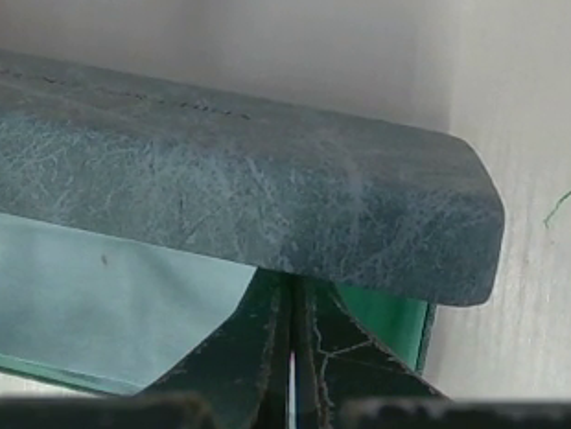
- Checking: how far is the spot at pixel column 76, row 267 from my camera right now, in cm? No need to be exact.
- 19 centimetres
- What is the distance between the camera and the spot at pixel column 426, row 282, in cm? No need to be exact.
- 12 centimetres
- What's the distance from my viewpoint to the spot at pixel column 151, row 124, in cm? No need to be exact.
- 12 centimetres
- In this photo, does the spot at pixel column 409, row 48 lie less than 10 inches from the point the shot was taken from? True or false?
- true
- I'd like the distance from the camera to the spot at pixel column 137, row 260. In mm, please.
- 191 millimetres
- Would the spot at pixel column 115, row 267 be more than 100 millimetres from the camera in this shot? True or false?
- true
